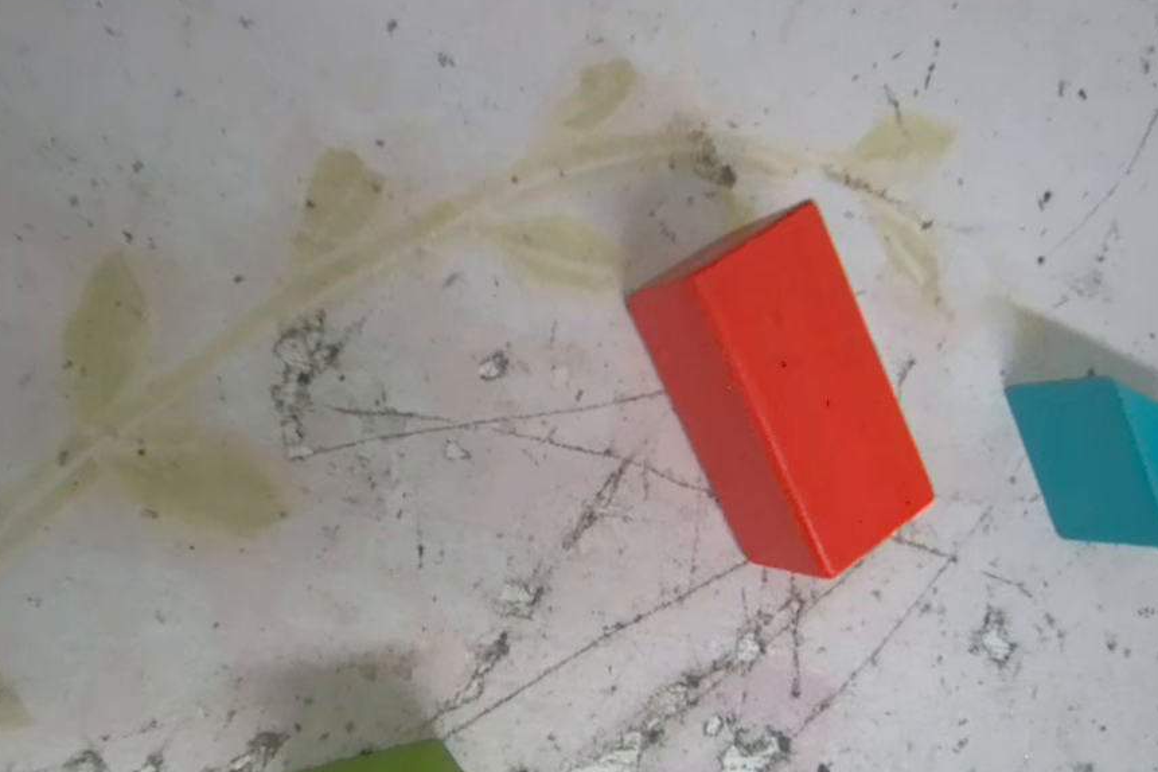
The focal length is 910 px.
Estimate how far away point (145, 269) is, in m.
0.154
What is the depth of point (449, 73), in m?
0.170
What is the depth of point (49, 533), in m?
0.151
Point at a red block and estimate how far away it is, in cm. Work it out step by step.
Location: (755, 330)
Opposite edges: (716, 243), (859, 558)
Size in the image = √((859 - 716)² + (558 - 243)²) = 346 px
Real size ≈ 6.1 cm
Depth = focal length × real size / size in the image = 910 × 6.1 / 346 = 16.0 cm
